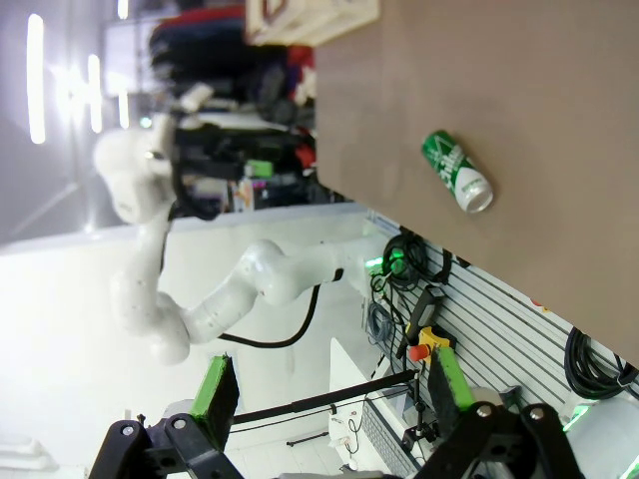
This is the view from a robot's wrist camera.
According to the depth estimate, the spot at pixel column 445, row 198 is 55.1 cm from the camera.
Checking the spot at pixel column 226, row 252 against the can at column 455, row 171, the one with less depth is the can at column 455, row 171.
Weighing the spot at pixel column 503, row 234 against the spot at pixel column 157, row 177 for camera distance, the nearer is the spot at pixel column 503, row 234.
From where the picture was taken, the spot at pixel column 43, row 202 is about 145.5 cm away.
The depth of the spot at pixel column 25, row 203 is 143.3 cm.
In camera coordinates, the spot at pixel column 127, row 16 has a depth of 130.5 cm.
